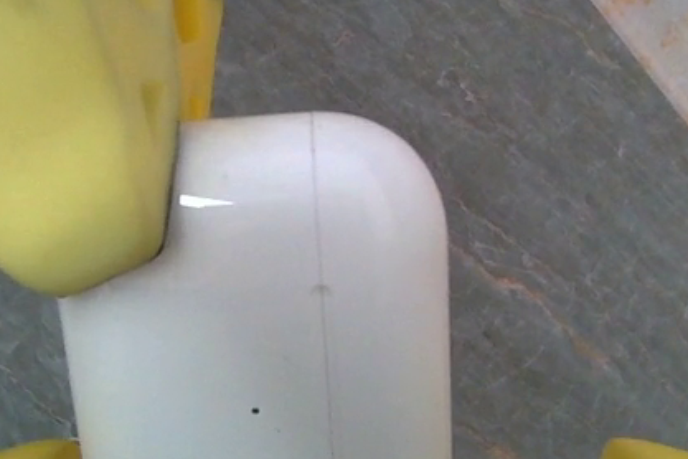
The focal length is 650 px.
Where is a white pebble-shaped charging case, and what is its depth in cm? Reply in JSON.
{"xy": [261, 375], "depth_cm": 6.8}
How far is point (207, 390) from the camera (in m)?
0.068
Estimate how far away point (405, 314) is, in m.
0.068
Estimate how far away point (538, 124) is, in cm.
51.7
